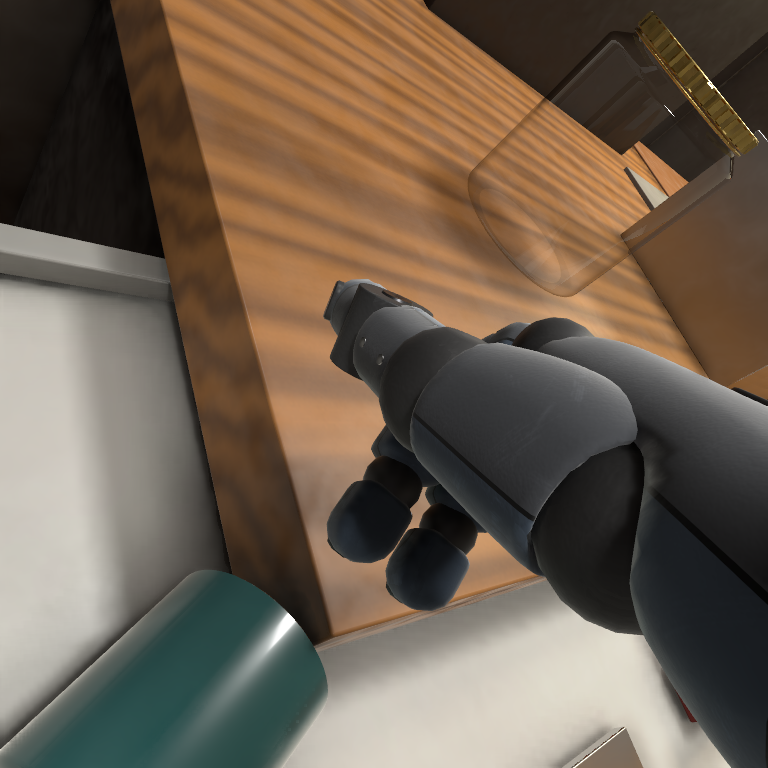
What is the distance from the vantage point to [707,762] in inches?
21.77

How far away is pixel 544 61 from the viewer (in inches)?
43.55

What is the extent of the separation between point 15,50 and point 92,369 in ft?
1.93

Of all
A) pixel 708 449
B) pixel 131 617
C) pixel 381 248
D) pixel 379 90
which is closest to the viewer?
pixel 708 449

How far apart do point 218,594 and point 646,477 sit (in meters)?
0.23

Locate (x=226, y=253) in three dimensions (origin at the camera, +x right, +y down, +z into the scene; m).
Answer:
(-0.090, -0.074, 0.340)

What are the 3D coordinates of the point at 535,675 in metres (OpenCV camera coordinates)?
(0.119, 0.228, 0.466)

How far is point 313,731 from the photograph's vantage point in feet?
1.08

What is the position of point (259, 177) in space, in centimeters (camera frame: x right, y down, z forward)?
(-8.3, -13.7, 39.6)

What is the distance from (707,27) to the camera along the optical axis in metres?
1.16

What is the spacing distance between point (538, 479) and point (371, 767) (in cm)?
34.0

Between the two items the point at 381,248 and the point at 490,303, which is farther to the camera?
the point at 490,303

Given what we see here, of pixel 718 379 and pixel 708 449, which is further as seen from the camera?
pixel 718 379

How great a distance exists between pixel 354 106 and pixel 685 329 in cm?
61.9

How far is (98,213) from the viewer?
2.129ft

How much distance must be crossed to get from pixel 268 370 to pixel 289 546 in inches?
3.54

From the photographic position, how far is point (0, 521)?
28.6cm

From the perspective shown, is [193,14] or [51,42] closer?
[193,14]

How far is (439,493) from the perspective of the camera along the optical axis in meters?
0.15

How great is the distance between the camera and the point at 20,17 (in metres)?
0.68

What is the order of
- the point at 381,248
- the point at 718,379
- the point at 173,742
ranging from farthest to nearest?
the point at 718,379
the point at 381,248
the point at 173,742

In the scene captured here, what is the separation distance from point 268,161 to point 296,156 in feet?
0.12

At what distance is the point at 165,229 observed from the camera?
0.40 meters
